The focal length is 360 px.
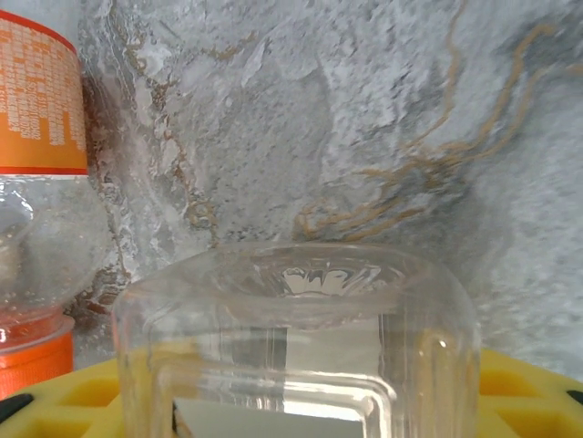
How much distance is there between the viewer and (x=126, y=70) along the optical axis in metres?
0.131

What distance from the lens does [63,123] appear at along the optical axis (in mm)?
104

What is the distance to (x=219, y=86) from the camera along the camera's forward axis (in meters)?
0.118

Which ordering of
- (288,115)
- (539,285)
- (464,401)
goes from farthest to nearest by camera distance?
(288,115) → (539,285) → (464,401)

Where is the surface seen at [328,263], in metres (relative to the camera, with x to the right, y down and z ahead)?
(0.010, 0.013, 0.105)

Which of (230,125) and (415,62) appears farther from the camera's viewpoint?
(230,125)

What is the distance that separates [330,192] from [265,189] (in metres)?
0.021

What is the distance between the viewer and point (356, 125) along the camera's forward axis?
0.338 feet

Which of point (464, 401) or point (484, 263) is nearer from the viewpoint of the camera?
point (464, 401)

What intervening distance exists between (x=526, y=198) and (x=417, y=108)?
1.42 inches

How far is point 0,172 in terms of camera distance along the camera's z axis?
3.57 inches

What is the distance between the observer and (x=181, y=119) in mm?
123

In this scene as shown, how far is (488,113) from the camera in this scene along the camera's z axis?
0.091 meters

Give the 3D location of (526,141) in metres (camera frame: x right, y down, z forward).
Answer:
(0.059, -0.019, 0.089)

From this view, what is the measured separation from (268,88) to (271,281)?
6.0cm

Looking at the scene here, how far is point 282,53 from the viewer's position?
0.110 metres

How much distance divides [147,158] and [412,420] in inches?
4.52

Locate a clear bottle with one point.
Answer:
(301,365)
